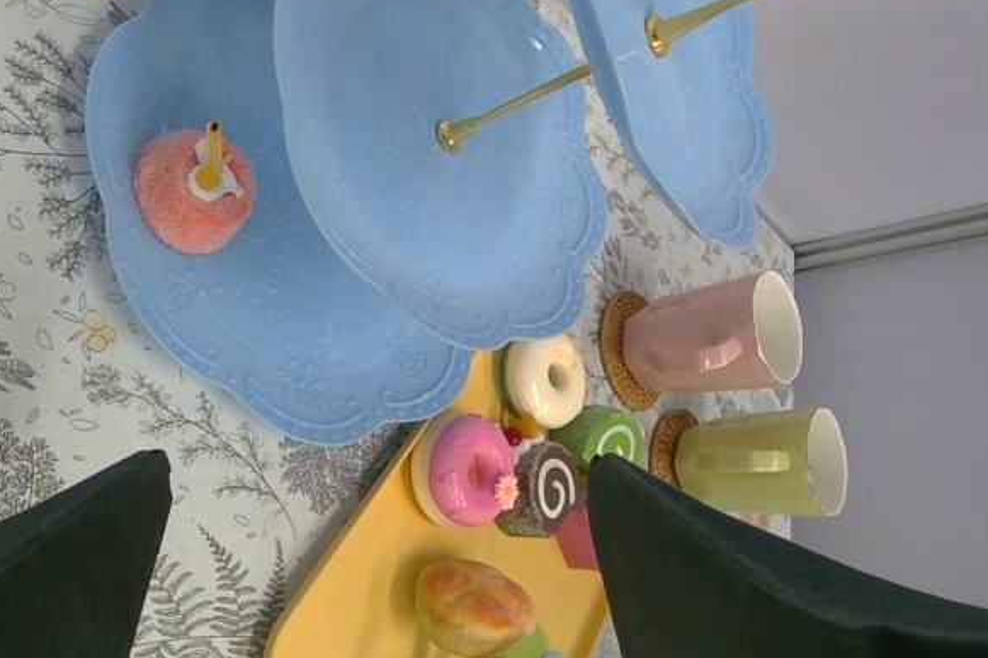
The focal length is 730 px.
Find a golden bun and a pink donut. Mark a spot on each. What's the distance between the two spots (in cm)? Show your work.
Golden bun: pixel (473, 606), depth ~ 37.9 cm
Pink donut: pixel (463, 458), depth ~ 41.2 cm
Difference across the image ~ 7.3 cm
Depth difference = 41.2 - 37.9 = 3.3 cm
Total distance = sqrt(difference across the image**2 + depth difference**2) = sqrt(7.3**2 + 3.3**2) = 8.0 cm
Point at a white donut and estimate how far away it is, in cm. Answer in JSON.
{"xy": [543, 380], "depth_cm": 47.3}
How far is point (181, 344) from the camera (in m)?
0.324
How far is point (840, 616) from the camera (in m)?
0.069
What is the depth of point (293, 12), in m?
0.256
